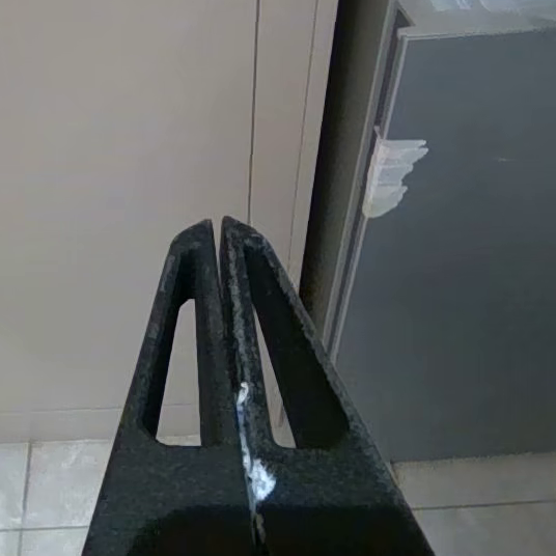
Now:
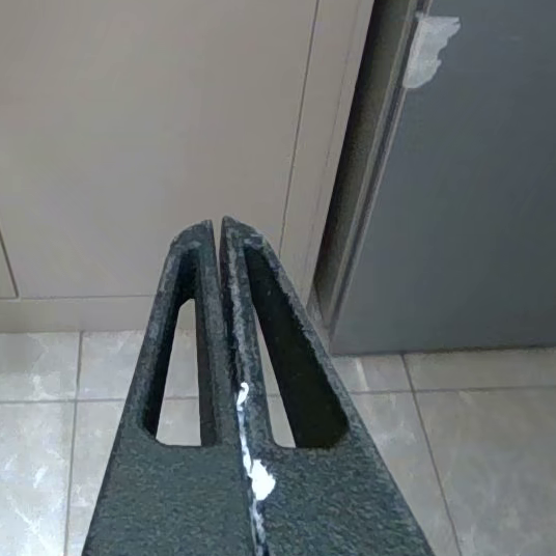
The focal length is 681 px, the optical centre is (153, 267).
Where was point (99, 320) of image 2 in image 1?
[50, 429]
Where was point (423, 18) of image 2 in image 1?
[382, 138]
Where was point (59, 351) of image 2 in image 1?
[6, 466]
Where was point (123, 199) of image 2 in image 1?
[55, 319]
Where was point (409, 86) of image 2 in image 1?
[371, 214]
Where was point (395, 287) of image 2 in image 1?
[377, 405]
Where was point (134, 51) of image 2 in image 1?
[38, 174]
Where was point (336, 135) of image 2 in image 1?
[295, 247]
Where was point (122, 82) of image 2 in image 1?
[31, 206]
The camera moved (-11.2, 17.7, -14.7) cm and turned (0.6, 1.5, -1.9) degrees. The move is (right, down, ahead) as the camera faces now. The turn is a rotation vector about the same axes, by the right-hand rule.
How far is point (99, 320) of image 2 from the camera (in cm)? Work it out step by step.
Same point in image 1: (50, 429)
Lens distortion: small
Without the rotation = (50, 429) rotated by (-0.6, -1.5, 1.9) degrees = (26, 433)
Parallax in y = 433 - 320 = 113 px
Pixels from centre = 433 - 267 = 166 px
Depth = (focal length * move down - pixels from centre * move ahead) / parallax = (681 * 17.7 - 166 * (-14.7)) / 113 = (12053.7 - (-2440.2)) / 113 = 14493.9 / 113 = 128.3 cm
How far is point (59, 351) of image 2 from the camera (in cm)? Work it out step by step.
Same point in image 1: (6, 466)
Lens distortion: small
Without the rotation = (6, 466) rotated by (-0.6, -1.5, 1.9) degrees = (-20, 470)
Parallax in y = 470 - 351 = 119 px
Pixels from centre = 470 - 267 = 203 px
Depth = (focal length * move down - pixels from centre * move ahead) / parallax = (681 * 17.7 - 203 * (-14.7)) / 119 = (12053.7 - (-2984.1)) / 119 = 15037.8 / 119 = 126.4 cm
